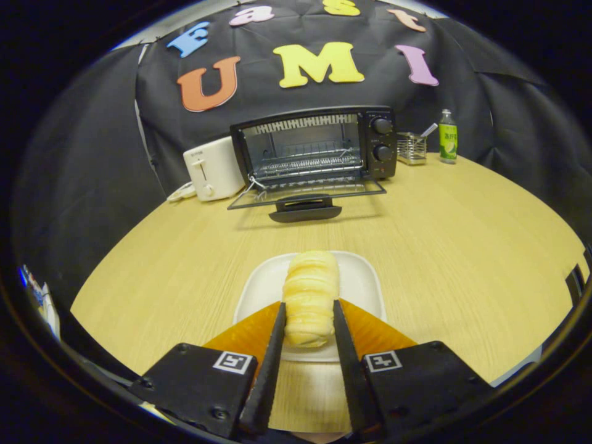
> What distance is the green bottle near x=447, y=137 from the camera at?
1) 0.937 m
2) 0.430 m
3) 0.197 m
2
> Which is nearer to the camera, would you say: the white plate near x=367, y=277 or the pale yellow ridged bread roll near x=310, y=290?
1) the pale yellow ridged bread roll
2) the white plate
1
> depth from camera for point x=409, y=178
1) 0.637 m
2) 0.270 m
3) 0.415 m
3
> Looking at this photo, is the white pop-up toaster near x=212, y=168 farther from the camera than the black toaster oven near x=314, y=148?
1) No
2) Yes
1
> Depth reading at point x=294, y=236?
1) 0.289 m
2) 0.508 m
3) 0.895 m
1
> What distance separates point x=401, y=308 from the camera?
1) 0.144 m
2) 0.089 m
1
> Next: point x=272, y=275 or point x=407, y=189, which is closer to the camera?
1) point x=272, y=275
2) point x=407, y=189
1
